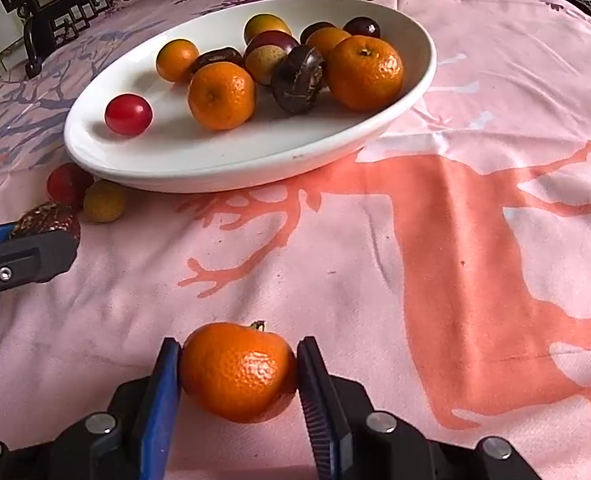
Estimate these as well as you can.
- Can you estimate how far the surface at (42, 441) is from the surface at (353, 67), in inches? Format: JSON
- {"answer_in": 9.2}
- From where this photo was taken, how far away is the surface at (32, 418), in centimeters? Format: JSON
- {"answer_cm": 12.9}
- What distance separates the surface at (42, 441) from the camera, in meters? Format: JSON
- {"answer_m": 0.122}
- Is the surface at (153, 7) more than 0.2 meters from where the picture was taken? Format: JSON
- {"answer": true}
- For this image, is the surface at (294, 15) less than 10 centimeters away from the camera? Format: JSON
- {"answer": false}
